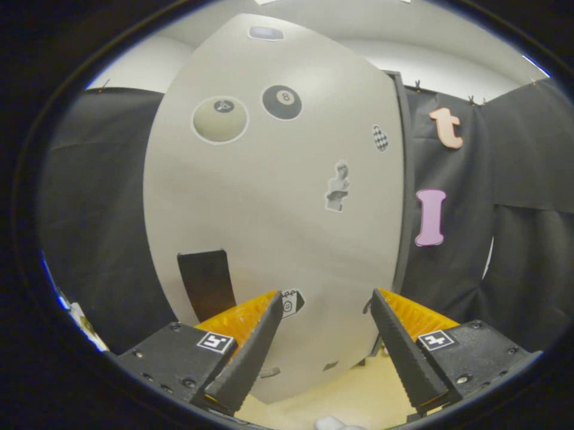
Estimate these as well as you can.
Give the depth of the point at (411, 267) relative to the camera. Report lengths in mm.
Depth: 778 mm.
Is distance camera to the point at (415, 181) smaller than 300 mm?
Nope
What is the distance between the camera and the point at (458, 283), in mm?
About 681 mm.
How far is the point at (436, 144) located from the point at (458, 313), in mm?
It comes to 1191 mm.
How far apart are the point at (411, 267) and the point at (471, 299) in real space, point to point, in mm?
Approximately 594 mm.
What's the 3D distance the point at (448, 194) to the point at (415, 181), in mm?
Close to 201 mm.
